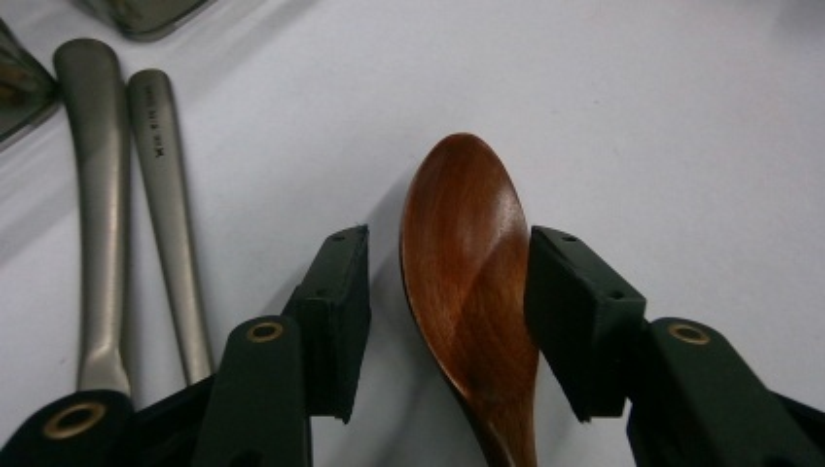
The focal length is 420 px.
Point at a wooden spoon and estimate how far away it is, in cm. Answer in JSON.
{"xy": [466, 240], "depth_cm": 9.6}
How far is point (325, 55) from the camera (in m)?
0.147
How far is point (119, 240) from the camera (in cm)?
10.8
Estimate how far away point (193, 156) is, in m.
0.125
